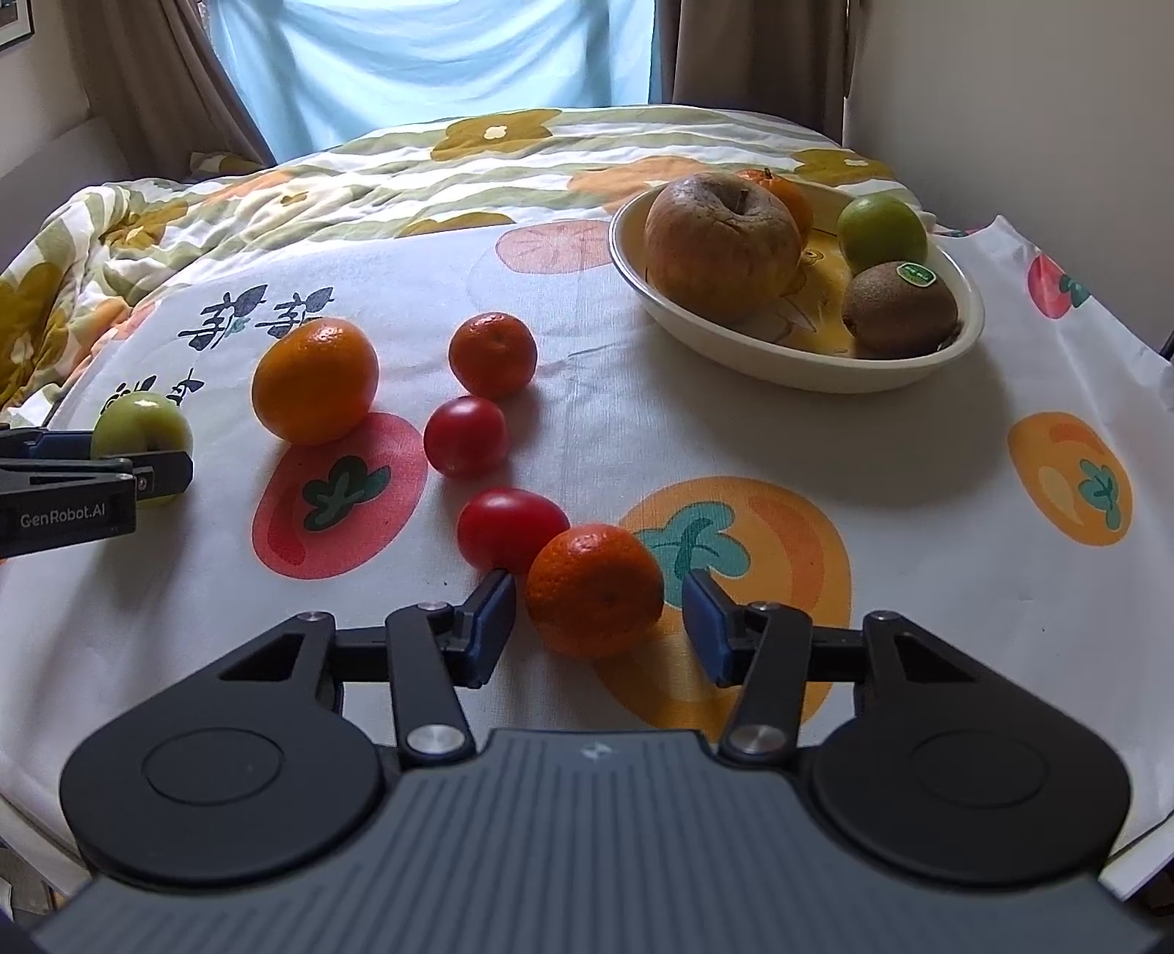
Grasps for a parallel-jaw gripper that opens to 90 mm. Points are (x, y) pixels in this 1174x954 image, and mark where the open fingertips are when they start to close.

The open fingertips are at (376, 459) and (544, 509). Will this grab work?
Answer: No

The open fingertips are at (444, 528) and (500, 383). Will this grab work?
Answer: No

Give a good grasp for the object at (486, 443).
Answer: [[416, 462], [528, 443]]

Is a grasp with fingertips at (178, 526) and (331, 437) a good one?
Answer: No

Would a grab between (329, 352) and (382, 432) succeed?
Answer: Yes

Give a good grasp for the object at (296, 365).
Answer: [[247, 443], [399, 358]]

